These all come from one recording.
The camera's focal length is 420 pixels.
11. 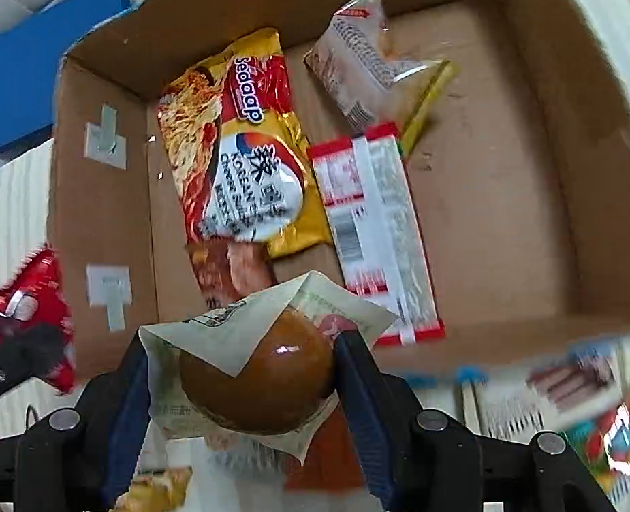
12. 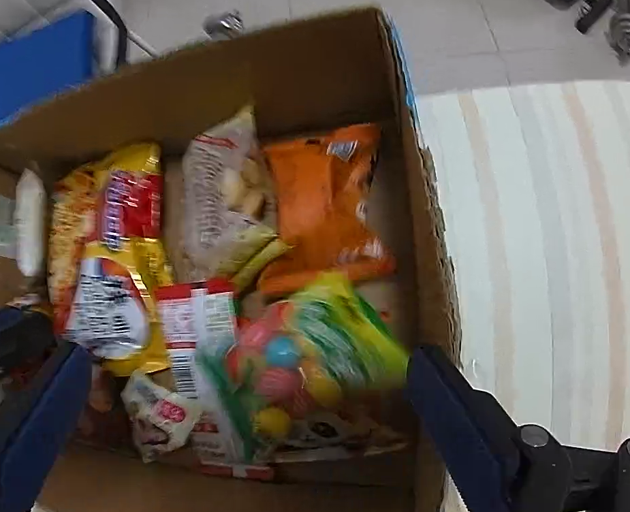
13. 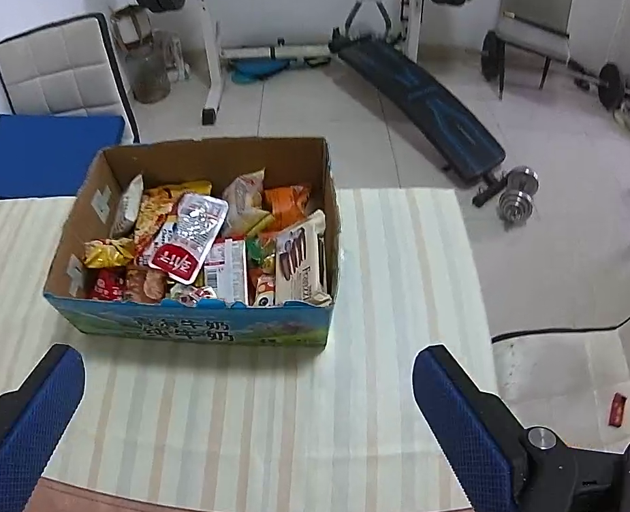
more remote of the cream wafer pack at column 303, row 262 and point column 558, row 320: Point column 558, row 320
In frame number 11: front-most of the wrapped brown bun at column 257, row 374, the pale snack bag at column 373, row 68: The wrapped brown bun
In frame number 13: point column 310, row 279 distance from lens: 0.473 m
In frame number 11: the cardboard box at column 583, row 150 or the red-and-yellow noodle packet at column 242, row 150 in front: The cardboard box
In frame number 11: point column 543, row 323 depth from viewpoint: 0.237 m
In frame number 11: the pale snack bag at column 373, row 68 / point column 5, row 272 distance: 0.518 m
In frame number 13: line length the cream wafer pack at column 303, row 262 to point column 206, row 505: 0.312 m
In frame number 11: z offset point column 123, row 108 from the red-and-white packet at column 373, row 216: 0.066 m
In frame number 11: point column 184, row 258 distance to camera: 0.347 m
